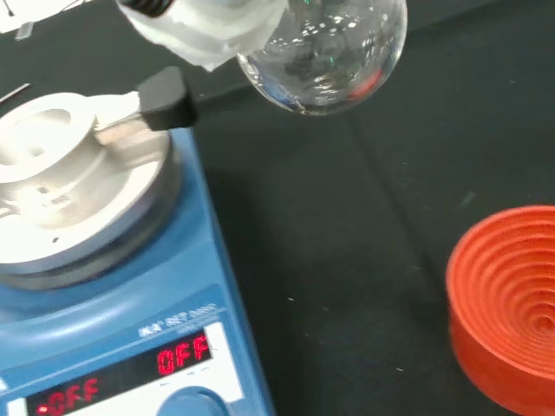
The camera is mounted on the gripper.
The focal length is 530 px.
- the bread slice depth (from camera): Can't see any bread slice
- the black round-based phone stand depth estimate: Can't see any black round-based phone stand
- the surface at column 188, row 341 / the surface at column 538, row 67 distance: 0.349 m
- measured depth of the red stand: 0.281 m
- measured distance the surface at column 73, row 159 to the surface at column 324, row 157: 0.195 m
